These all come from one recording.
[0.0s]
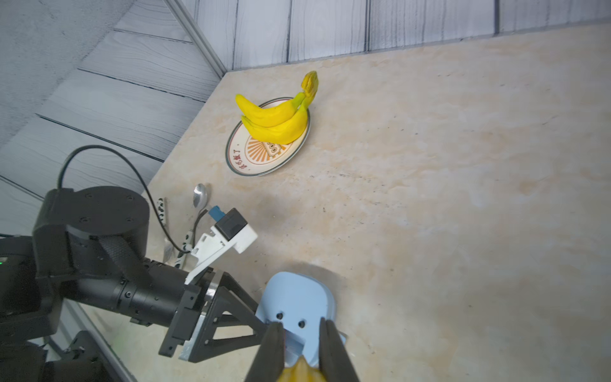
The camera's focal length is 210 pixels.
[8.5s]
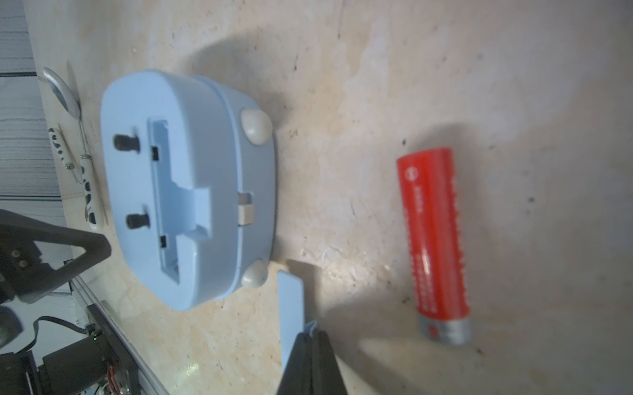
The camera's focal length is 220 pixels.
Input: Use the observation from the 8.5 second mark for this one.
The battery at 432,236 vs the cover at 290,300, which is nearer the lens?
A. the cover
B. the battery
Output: B
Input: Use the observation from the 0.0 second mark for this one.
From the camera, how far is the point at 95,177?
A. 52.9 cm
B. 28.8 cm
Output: A
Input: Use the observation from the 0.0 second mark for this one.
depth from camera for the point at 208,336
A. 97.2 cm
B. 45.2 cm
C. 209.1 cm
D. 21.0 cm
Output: D
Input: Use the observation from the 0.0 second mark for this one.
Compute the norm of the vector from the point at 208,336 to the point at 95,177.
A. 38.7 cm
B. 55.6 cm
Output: B
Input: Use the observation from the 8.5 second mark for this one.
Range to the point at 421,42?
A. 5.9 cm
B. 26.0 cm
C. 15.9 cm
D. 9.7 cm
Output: A
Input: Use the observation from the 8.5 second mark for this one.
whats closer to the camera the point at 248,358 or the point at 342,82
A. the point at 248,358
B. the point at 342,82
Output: B
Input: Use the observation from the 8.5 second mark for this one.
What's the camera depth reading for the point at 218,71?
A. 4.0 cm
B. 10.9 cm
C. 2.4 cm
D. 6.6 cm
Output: B
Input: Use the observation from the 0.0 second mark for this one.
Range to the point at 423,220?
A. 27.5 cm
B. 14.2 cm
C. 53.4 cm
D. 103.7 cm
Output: A
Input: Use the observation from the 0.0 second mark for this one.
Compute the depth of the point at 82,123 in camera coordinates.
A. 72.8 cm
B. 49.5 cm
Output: B
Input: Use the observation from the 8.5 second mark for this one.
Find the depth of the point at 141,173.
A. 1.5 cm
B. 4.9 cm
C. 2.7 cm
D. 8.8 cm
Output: D
